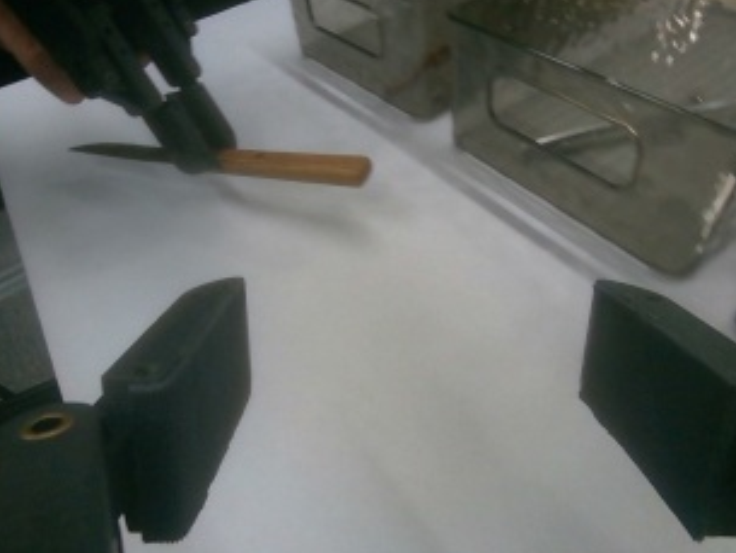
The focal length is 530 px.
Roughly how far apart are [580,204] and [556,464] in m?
0.124

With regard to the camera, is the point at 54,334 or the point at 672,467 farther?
the point at 54,334

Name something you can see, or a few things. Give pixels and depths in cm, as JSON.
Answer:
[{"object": "knife", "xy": [295, 167], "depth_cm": 26.8}]

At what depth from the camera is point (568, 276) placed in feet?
0.783

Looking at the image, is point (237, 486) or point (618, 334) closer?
point (618, 334)

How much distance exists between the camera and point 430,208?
0.279m

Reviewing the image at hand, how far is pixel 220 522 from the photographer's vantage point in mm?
184

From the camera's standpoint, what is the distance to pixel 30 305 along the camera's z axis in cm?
117.0

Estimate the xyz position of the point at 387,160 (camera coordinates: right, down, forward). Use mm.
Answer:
(11, -69, 311)

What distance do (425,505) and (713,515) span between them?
120 millimetres

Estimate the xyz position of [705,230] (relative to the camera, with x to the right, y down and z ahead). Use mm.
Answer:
(135, -18, 208)

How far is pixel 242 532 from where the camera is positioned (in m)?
0.181

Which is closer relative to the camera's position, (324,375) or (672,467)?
(672,467)

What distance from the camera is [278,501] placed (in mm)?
186

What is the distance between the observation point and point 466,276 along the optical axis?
245 millimetres

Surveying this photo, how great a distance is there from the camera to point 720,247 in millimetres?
230

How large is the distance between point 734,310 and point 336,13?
28.2 centimetres
